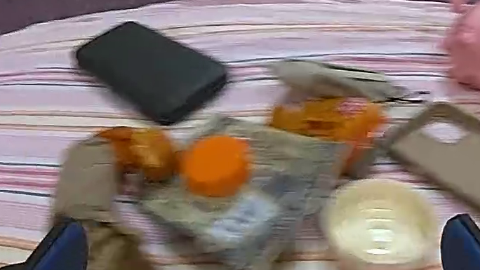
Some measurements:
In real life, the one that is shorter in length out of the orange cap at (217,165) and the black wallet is the orange cap.
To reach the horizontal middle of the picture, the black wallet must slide right.
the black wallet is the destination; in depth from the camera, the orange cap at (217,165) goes farther
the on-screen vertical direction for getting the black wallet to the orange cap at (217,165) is down
